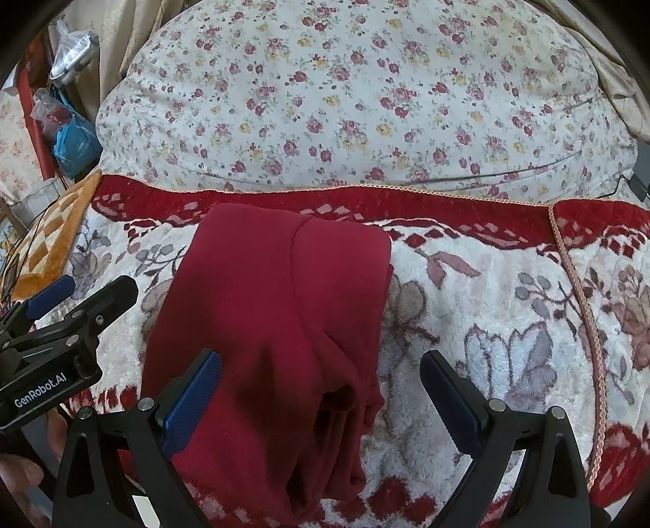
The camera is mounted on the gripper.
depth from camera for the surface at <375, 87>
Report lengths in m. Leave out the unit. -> 0.330
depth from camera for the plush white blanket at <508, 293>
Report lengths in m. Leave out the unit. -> 0.224
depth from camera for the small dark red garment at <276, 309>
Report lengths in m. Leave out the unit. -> 0.161
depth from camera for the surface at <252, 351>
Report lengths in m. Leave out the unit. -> 0.146
